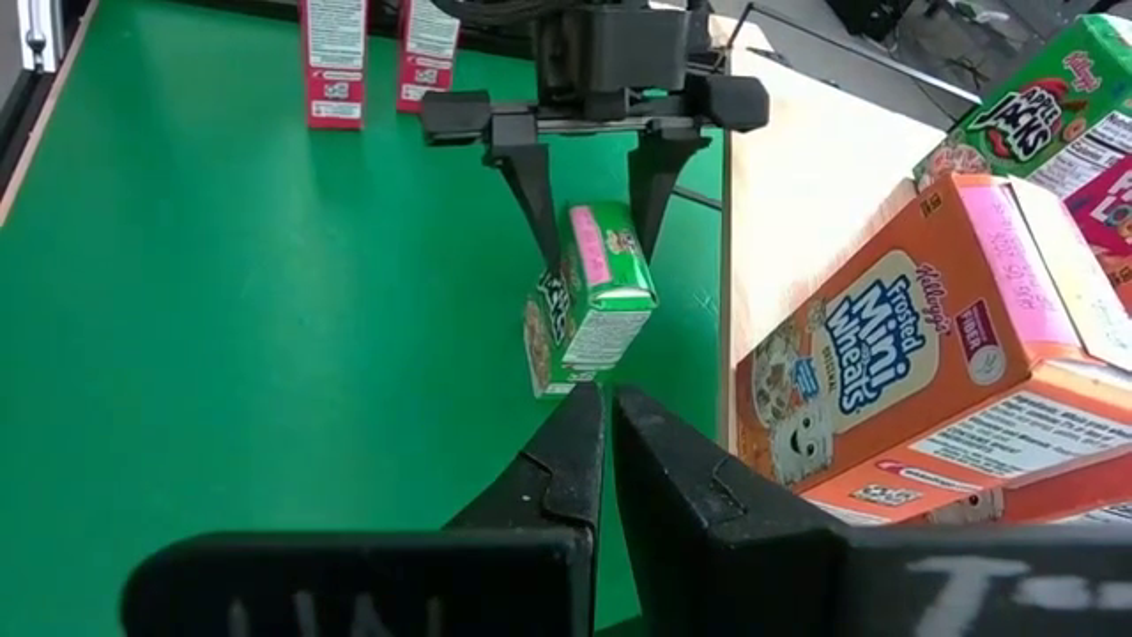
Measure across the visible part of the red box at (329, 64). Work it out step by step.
Real size ≈ 4.1 cm
Endpoints: (305, 64), (363, 64)
Apparent size = 363 - 305 = 58 px
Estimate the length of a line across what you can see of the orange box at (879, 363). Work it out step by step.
Real size ≈ 12.6 cm
Endpoints: (737, 408), (1113, 290)
Apparent size = √((1113 - 737)² + (408 - 290)²) = 394 px
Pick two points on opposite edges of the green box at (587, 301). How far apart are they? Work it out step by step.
Real size ≈ 10.7 cm
Endpoints: (572, 208), (600, 379)
Apparent size = √((600 - 572)² + (379 - 208)²) = 173 px
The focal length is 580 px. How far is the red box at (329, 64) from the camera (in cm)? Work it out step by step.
Distance from the camera = focal length · real size / apparent size = 580 · 4.1 / 58 = 41.0 cm
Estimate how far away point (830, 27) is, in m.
3.128
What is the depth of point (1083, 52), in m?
0.309
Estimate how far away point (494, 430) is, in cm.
36.7
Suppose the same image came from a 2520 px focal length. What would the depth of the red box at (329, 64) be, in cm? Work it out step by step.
Distance from the camera = focal length · real size / apparent size = 2520 · 4.1 / 58 = 178.1 cm
